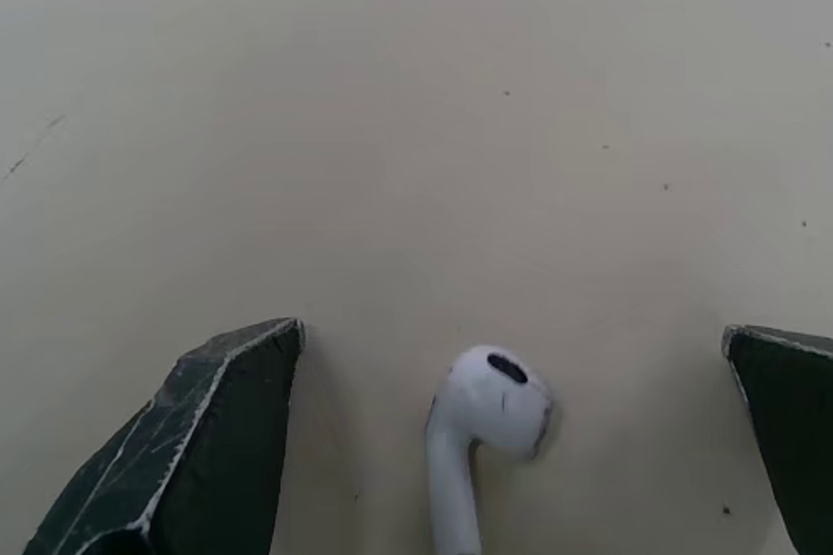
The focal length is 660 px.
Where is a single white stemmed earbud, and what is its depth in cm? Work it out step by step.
Position in the image: (484, 432)
Edges: (431, 524), (520, 363)
Size in pixels = √((520 − 431)² + (524 − 363)²) = 184 px
Real size ≈ 2.6 cm
Distance from the camera = focal length × real size / size in pixels = 660 × 2.6 / 184 = 9.3 cm
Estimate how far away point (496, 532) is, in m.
0.09
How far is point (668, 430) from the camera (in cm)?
10.0
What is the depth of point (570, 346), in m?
0.10
